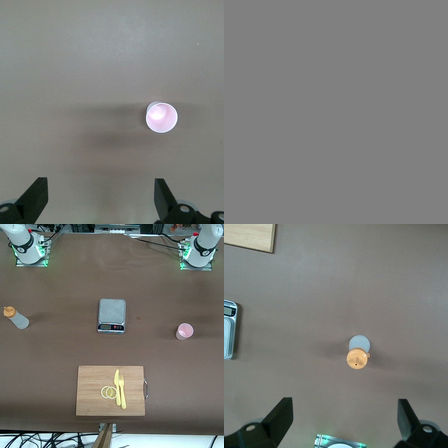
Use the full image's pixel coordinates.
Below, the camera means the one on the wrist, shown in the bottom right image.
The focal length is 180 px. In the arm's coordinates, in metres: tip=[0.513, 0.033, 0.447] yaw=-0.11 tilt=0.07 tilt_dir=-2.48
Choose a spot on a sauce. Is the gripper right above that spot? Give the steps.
Sauce: pixel (358, 351)
Where the gripper would land: (361, 332)
Gap right in the picture ≈ -0.002 m
Gap up in the picture ≈ -0.026 m
Picture right, in the arm's axes = (cos(yaw), sin(yaw)) = (cos(-0.11), sin(-0.11)) = (0.994, -0.110)
Picture up, in the arm's axes = (-sin(yaw), cos(yaw)) = (0.110, 0.994)
Move = gap right × picture right + gap up × picture up = -0.002 × (0.994, -0.110) + (-0.026) × (0.110, 0.994) = (-0.005, -0.026) m
New position = tip + move = (0.513, 0.033) + (-0.005, -0.026) = (0.508, 0.007) m
Distance to move = √((-0.005)² + (-0.026)²) = 0.026 m
Lined up (within 0.02 m)? 0.026 ≥ 0.02, so no
